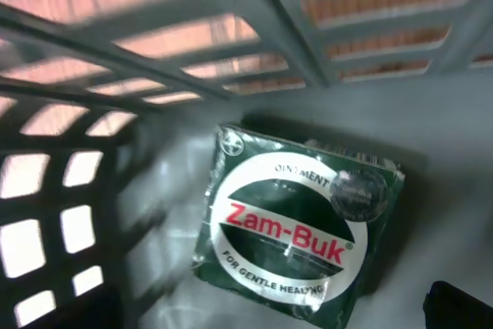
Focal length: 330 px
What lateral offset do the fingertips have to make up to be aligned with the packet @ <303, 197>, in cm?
Right by 1.2 centimeters
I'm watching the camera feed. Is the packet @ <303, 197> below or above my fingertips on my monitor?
Above
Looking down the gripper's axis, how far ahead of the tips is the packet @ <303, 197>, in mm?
About 29 millimeters
